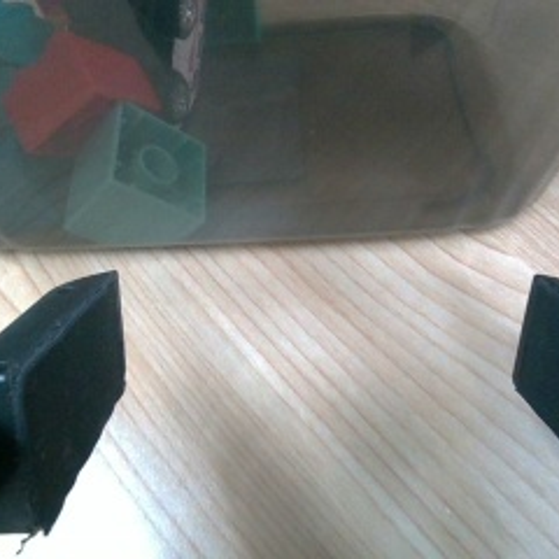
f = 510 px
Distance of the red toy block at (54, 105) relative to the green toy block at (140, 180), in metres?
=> Around 0.028 meters.
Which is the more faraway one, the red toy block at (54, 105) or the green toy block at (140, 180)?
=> The green toy block.
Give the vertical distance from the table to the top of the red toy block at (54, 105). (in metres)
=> Around 0.074 meters.
